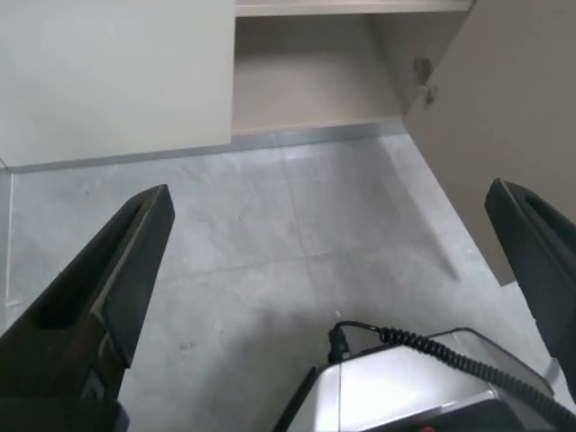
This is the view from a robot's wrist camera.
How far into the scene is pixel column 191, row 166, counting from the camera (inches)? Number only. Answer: 36.4
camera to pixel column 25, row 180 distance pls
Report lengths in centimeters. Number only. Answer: 84.7
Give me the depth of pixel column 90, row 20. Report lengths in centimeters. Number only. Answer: 52.8
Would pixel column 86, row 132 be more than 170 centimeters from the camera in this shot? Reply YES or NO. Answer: NO
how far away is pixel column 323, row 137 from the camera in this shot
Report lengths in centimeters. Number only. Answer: 98.0
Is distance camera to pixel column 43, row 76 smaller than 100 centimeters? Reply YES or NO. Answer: YES
